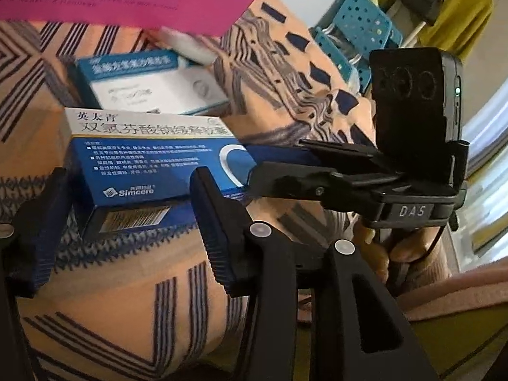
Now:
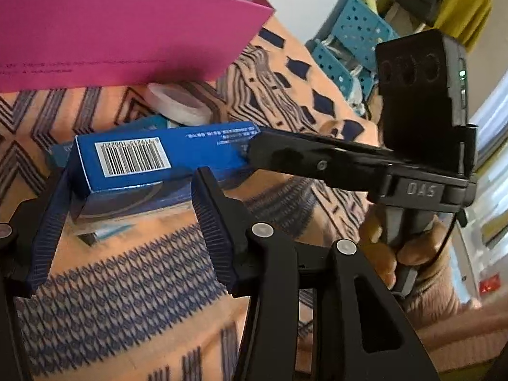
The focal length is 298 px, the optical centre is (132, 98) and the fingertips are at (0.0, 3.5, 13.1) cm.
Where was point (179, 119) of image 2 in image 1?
[188, 55]
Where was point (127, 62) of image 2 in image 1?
[144, 4]
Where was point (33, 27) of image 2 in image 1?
out of view
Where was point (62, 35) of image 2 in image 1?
out of view
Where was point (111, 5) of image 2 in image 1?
out of view
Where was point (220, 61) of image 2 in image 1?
[225, 17]
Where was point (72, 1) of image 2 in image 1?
out of view
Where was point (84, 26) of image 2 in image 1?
out of view
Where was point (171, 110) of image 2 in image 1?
[181, 45]
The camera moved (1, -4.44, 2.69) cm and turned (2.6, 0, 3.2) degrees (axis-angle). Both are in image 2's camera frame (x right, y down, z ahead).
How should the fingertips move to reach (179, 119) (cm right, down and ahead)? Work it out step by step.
Same point in image 1: (188, 55)
Lens distortion: small
Without the rotation = (188, 55) rotated by (-2.6, 0, -3.2) degrees = (186, 66)
Disparity in y = 66 - 119 = -53 px
Pixels from centre = 66 - 98 = -32 px
Depth = (focal length * move down - pixels from centre * move ahead) / disparity = (298 * (-4.44) - (-32) * 2.69) / (-53) = (-1323.12 - (-86.08)) / (-53) = -1237.04 / (-53) = 23.3 cm
Right of the camera = (x - centre x) * depth / focal length = (179 - 132) * 23.3 / 298 = 3.7 cm
Down from the camera = (y - centre y) * depth / focal length = (119 - 98) * 23.3 / 298 = 1.6 cm
Offset = (right, down, depth) - fingertips = (3.7, 1.6, 23.3) - (0.0, 3.5, 13.1) = (3.7, -1.9, 10.2) cm
Between the fingers? no
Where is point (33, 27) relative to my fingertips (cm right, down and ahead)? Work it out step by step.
Same point in image 1: out of view, so can't triangulate
Depth: about 17.0 cm
Right of the camera: about -6.0 cm
Down from the camera: about -4.3 cm
Offset = (right, down, depth) - fingertips = (-6.0, -4.3, 17.0) - (0.0, 3.5, 13.1) = (-6.0, -7.8, 3.9) cm
Between the fingers? no
